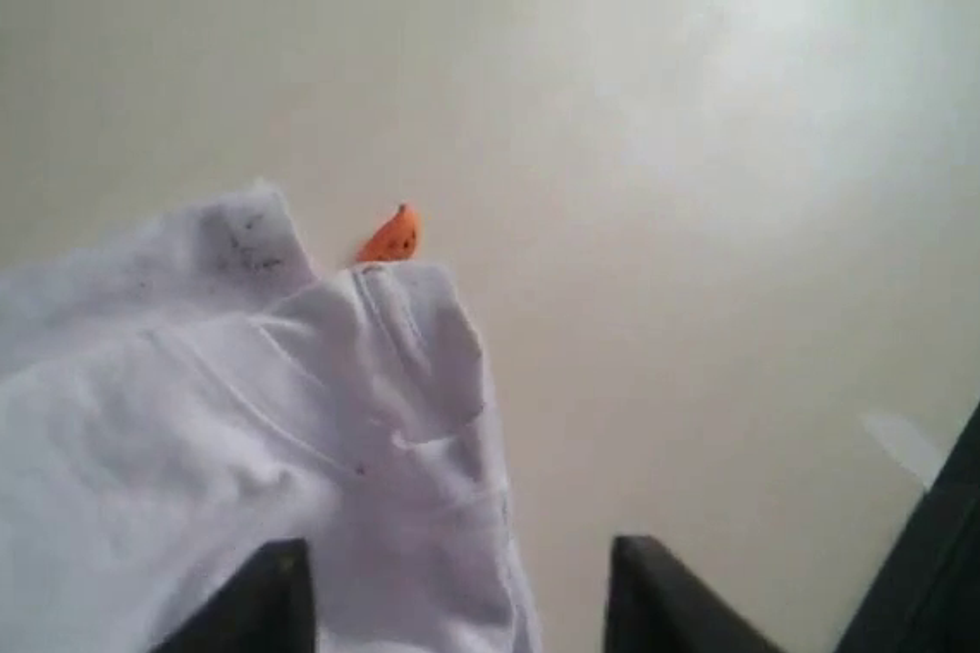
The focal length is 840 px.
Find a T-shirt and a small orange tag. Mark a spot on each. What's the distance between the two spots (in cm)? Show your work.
T-shirt: at (165, 483), depth ≈ 23.6 cm
Small orange tag: at (391, 234), depth ≈ 29.2 cm
Difference across the image ≈ 9.8 cm
Depth difference = 29.2 - 23.6 = 5.6 cm
Total distance = sqrt(difference across the image^2 + depth difference^2) = sqrt(9.8^2 + 5.6^2) = 11.3 cm
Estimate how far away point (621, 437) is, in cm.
30.7
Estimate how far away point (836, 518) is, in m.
0.332
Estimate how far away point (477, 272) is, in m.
0.301
